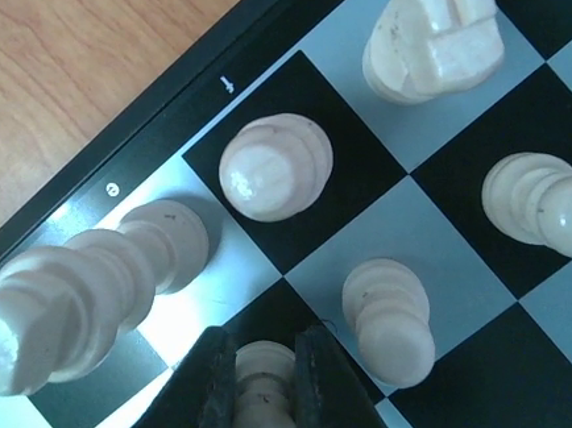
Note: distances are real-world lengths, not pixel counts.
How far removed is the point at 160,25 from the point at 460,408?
0.342 ft

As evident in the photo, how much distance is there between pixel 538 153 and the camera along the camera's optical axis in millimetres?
92

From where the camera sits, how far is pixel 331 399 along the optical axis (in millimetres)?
66

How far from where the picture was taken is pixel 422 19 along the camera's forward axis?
60mm

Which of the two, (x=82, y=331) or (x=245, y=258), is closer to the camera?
(x=82, y=331)

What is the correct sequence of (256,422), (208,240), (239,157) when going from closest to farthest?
(239,157), (256,422), (208,240)

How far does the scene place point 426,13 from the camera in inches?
2.33

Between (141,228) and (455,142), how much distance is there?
0.06 metres

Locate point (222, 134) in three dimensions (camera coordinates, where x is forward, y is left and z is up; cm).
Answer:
(10.2, 1.3, 1.6)

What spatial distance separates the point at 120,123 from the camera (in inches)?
4.11

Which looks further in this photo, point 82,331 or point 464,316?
point 464,316

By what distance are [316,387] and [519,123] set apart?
0.06 meters

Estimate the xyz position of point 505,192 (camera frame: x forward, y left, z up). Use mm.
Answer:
(91, -38, 4)

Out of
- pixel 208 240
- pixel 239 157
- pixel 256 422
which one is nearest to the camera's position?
pixel 239 157

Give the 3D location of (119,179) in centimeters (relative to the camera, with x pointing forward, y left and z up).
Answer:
(10.5, 3.5, 0.7)

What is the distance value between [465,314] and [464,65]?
57mm

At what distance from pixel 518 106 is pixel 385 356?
0.05 m

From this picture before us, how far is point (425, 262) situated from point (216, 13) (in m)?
0.07

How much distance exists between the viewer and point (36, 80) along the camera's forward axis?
0.397 feet

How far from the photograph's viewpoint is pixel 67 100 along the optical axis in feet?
0.40

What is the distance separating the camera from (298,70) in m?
0.10

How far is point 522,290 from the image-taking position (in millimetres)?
101

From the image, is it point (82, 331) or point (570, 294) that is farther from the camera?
point (570, 294)
